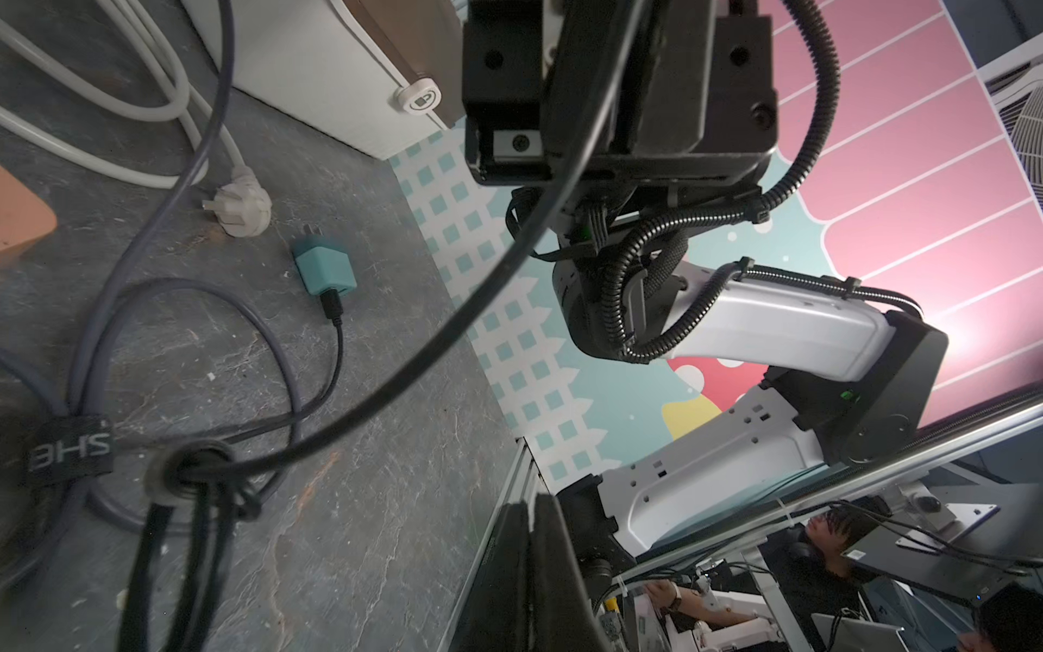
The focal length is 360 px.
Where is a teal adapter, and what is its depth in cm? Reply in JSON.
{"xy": [324, 265], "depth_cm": 30.8}
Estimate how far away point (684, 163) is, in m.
0.109
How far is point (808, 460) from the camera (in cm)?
31.1
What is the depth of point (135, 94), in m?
0.239
